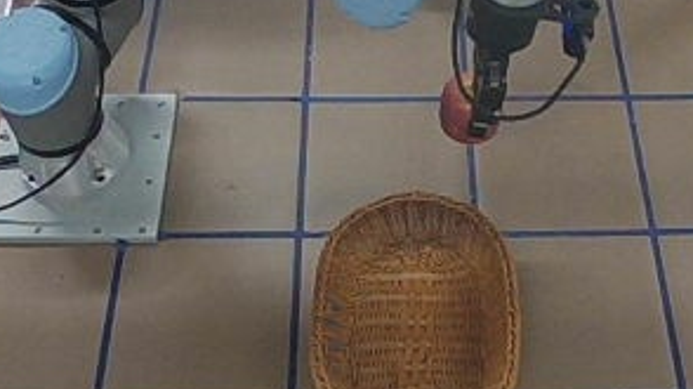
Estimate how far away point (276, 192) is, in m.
1.214
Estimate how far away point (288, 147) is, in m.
1.257
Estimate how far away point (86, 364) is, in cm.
108.7
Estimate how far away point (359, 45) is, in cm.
70.6
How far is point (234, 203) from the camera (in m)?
1.206
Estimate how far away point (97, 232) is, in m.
1.179
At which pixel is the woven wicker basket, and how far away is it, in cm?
(418, 298), 110.9 cm
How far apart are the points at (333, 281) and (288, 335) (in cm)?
9.4
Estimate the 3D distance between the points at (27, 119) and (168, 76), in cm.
29.7
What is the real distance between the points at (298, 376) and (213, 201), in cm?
29.1
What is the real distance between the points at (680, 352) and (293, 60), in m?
0.714
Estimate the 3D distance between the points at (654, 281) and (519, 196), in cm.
21.5
